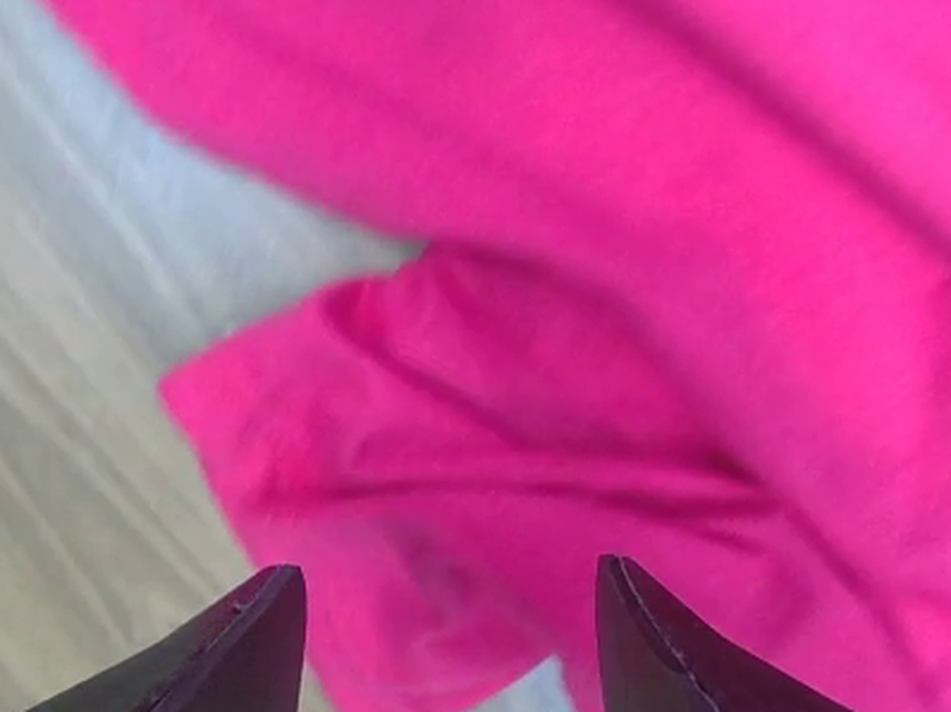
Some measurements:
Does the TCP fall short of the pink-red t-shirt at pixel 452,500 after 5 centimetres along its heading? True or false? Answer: False.
